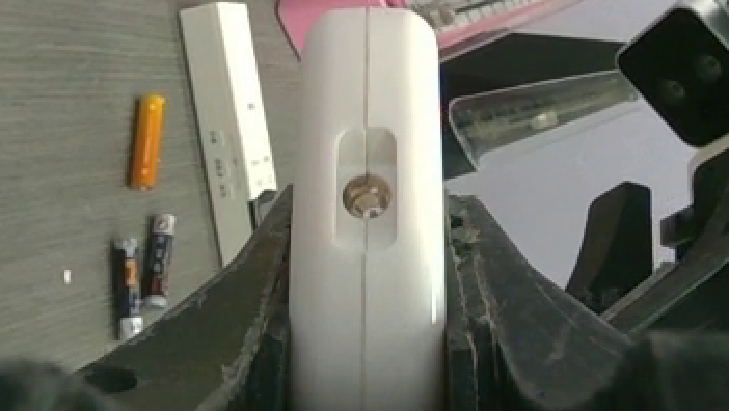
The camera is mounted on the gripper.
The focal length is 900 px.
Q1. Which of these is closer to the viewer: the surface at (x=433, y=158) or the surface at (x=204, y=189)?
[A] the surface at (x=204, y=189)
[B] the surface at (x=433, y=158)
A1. [B]

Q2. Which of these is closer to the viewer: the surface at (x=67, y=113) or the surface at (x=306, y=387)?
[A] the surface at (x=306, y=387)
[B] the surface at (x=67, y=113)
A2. [A]

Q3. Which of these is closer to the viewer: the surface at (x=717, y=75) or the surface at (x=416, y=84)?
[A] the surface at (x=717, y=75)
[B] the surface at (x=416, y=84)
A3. [B]

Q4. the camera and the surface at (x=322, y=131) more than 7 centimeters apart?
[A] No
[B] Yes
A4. [B]

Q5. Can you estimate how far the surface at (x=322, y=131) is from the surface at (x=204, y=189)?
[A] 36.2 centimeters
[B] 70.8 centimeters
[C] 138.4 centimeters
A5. [A]

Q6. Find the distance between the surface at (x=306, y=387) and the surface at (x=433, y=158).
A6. 2.8 centimeters

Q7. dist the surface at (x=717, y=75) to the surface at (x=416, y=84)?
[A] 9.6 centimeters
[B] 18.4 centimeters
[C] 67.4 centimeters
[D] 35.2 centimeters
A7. [B]

